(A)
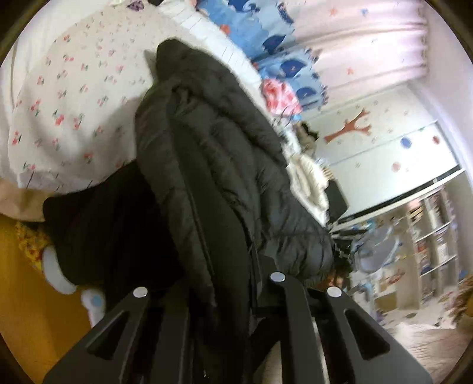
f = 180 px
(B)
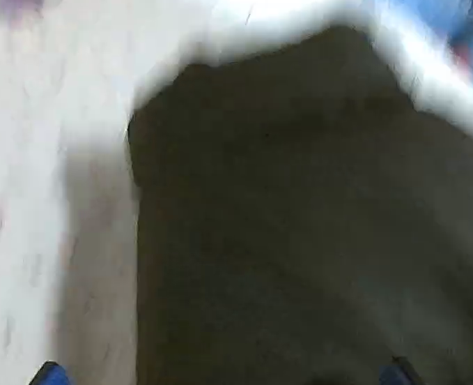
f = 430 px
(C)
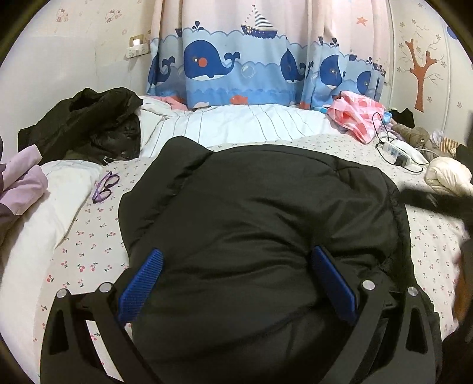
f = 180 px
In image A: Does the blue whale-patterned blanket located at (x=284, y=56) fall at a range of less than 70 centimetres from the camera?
no

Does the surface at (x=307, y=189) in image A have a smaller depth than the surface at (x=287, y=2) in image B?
no

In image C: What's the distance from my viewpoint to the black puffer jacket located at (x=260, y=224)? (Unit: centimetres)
12.2 centimetres

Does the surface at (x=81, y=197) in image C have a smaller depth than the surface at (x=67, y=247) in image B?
no

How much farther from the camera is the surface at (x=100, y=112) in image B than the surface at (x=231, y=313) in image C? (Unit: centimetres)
26.0 centimetres

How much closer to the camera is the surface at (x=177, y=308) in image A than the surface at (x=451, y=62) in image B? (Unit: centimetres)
90.4 centimetres

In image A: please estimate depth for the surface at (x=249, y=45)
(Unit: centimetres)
96.6 centimetres

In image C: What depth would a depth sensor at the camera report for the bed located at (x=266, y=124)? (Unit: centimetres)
69.2 centimetres

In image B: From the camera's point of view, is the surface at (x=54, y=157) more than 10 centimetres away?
yes

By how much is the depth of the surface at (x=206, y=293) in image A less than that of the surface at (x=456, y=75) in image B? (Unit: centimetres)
85.2 centimetres

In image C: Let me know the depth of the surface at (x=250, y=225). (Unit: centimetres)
12.1 centimetres

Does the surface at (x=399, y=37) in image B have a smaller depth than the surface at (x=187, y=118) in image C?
no

